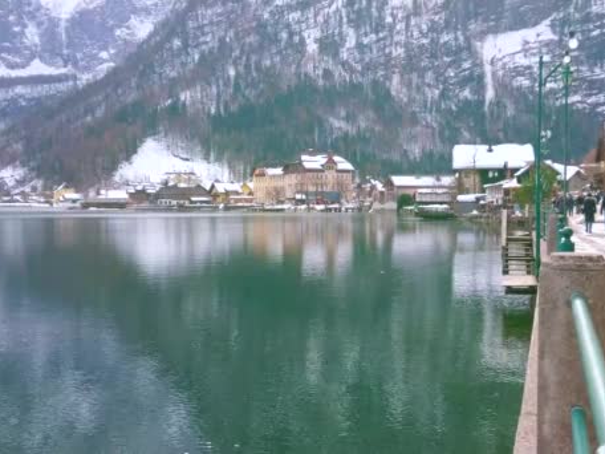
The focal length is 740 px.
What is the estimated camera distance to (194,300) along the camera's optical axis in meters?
29.7

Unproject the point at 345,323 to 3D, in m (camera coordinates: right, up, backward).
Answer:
(1.43, -3.18, -24.38)

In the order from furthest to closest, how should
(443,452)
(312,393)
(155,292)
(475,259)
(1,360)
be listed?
(475,259) > (155,292) > (1,360) > (312,393) > (443,452)

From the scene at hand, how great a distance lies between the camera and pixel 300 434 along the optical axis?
45.3 feet

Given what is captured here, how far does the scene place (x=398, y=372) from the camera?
17985 mm

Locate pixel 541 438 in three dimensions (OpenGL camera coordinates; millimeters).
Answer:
(1468, -1298, -4465)

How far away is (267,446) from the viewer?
1333 cm

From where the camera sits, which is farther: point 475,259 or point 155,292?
point 475,259

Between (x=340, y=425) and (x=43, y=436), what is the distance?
223 inches

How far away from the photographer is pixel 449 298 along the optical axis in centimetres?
2925

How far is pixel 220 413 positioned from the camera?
15.2m

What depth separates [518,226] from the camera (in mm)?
46358

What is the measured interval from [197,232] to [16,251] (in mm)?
24319

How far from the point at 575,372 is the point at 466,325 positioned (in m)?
19.7

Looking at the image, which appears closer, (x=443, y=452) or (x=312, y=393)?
(x=443, y=452)

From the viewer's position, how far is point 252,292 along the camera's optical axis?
3188 cm

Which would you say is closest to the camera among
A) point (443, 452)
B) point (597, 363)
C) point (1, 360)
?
point (597, 363)

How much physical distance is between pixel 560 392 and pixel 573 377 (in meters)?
0.12

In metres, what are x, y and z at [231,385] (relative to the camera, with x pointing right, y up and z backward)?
(-1.64, -3.68, -17.22)

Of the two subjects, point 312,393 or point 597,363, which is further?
point 312,393

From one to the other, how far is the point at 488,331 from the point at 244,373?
8265mm

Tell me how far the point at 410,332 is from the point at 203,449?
35.5 ft

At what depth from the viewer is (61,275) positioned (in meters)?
39.4
